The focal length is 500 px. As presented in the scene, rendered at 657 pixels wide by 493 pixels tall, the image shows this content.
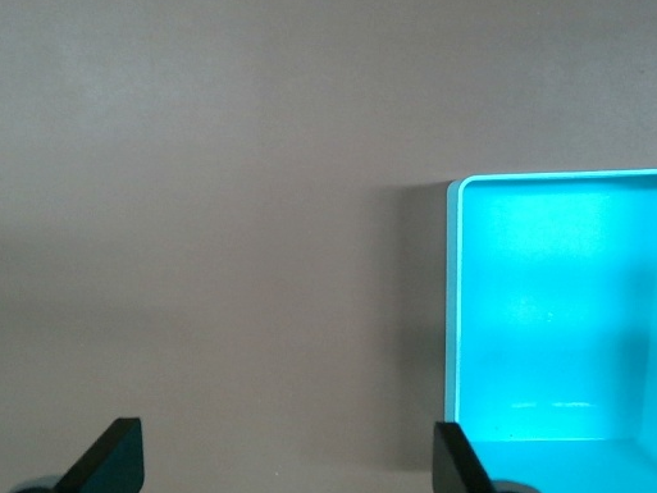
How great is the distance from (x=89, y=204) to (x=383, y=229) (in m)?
0.322

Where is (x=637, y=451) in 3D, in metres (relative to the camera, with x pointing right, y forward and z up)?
(0.341, 0.541, -0.226)

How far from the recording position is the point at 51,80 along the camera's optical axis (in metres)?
0.517

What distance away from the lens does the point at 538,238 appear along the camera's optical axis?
523mm

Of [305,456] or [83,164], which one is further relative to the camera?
[305,456]

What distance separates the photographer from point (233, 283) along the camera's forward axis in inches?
21.57

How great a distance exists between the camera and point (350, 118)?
511 millimetres

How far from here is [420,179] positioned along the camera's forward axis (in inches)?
20.44

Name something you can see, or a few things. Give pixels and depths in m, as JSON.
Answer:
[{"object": "bin", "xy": [454, 314], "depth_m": 0.467}]

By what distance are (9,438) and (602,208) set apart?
0.733 m

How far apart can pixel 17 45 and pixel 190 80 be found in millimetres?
186

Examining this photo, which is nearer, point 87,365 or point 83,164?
point 83,164

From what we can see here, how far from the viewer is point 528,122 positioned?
504 mm

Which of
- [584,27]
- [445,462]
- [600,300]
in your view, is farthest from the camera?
[600,300]

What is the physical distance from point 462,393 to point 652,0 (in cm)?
44.2

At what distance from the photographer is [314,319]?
0.551 metres

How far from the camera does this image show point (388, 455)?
0.577 m

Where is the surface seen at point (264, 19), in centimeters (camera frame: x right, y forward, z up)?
(-6.4, 49.8, 22.8)
